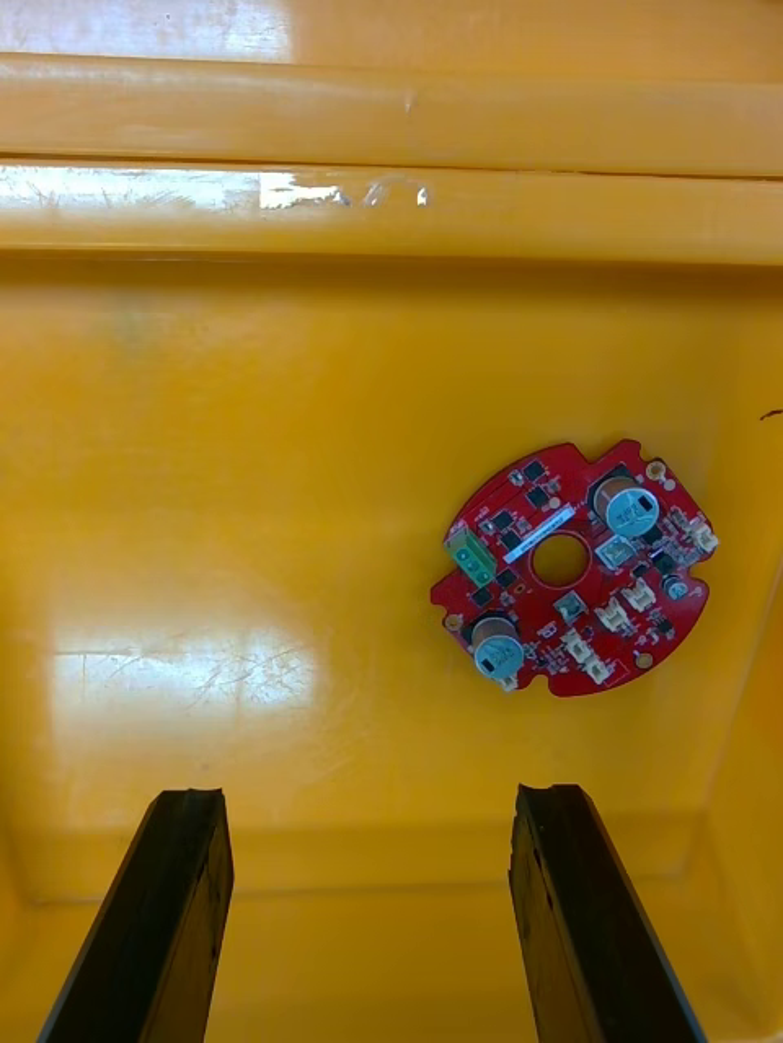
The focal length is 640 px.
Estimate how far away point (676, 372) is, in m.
0.200
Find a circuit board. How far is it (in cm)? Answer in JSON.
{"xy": [637, 589], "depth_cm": 21.5}
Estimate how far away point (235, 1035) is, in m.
0.250
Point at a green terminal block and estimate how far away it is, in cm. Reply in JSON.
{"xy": [468, 551], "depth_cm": 21.2}
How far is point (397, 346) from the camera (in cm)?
19.2
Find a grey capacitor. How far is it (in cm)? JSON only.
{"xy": [627, 509], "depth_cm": 19.2}
